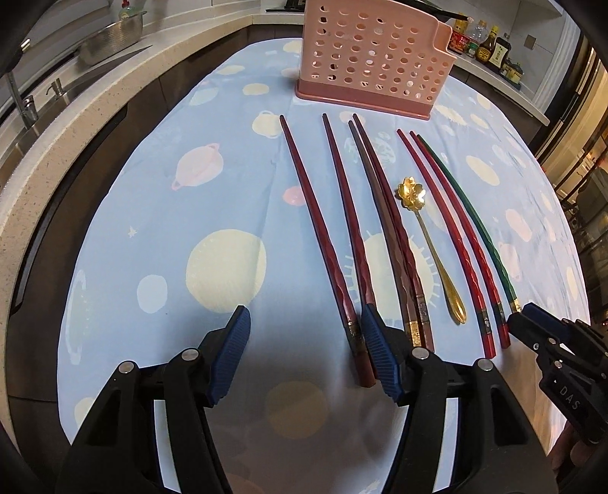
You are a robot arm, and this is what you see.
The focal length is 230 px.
The spot at (444, 114) sits 27.3 centimeters from the camera.
The distance between the lens and the spot at (357, 210) is 16.5 centimeters.
In camera coordinates, the spot at (431, 162) has a depth of 20.2 centimeters.
